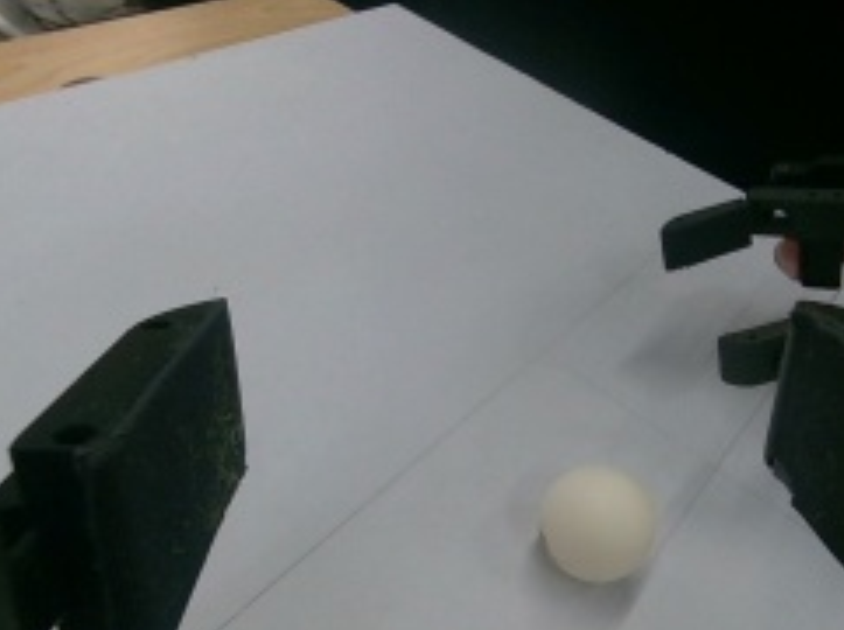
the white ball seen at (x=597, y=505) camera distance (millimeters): 248
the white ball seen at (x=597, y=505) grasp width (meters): 0.04
